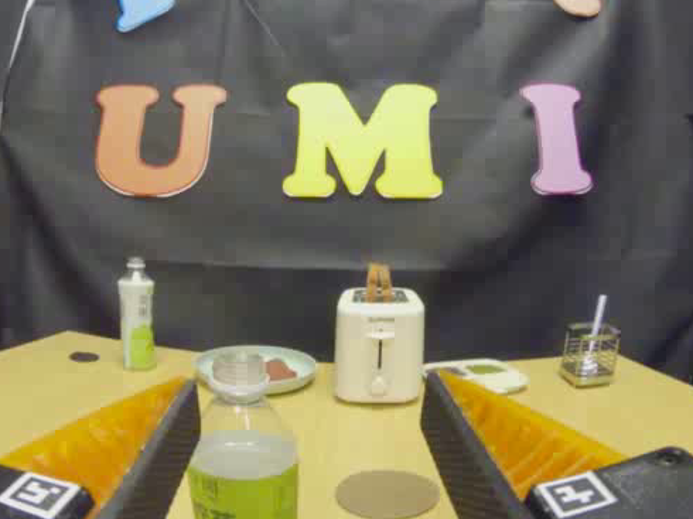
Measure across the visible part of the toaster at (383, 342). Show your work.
Actual size ≈ 12.2 cm
Edge pixels: (335, 342), (423, 342)
Size in pixels = 423 - 335 = 88 px
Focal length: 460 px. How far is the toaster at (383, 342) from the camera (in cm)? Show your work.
Distance = focal length * actual size / size in pixels = 460 * 12.2 / 88 = 63.8 cm
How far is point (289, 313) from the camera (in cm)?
93.7
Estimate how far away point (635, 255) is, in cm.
91.7
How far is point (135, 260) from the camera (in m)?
0.718
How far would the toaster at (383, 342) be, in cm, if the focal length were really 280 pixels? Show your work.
Distance = focal length * actual size / size in pixels = 280 * 12.2 / 88 = 38.8 cm
